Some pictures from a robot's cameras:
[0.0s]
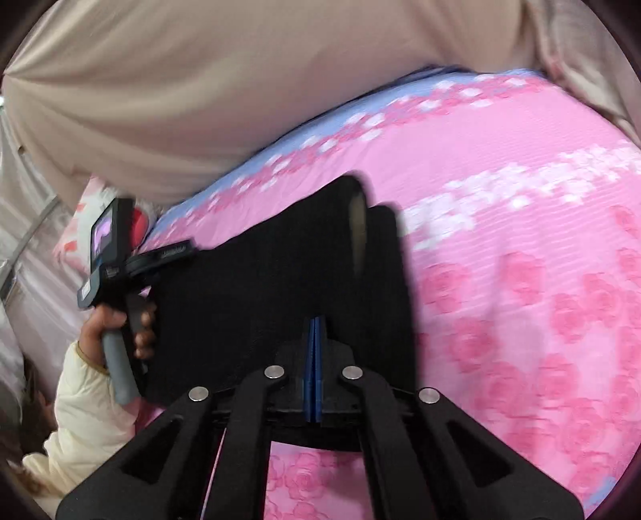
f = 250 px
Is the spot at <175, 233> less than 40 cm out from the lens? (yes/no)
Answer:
no
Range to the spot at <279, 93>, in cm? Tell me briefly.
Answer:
Maybe 38.8 cm.
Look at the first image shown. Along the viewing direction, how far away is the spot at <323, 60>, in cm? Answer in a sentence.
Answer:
It's roughly 32.4 cm from the lens.
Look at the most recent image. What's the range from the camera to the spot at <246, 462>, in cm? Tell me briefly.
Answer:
About 4.1 cm from the camera.
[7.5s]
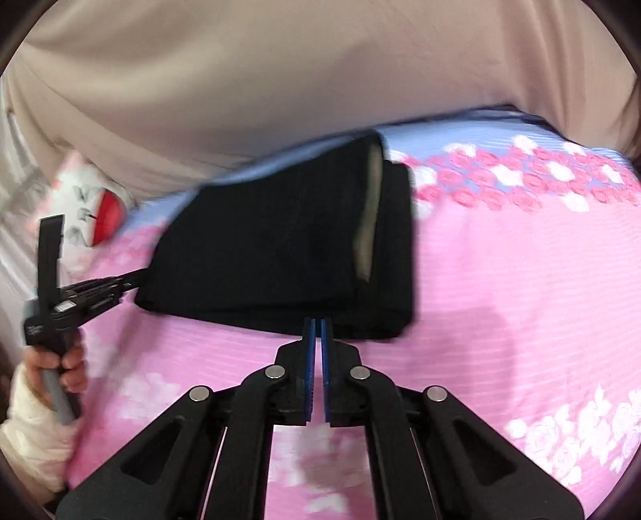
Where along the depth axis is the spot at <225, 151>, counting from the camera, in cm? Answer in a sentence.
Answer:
That's 34.6 cm.
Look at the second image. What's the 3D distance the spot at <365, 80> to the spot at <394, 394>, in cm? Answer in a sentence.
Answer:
The distance is about 30.9 cm.
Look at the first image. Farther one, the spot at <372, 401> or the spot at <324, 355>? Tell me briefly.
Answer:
The spot at <324, 355>, I'd say.
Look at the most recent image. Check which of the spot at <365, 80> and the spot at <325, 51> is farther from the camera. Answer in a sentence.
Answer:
It would be the spot at <365, 80>.
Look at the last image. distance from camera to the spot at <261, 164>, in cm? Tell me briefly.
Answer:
Roughly 35.9 cm.
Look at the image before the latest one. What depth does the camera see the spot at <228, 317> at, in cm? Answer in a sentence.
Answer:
The depth is 18.7 cm.
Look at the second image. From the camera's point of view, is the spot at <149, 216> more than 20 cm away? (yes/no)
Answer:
yes
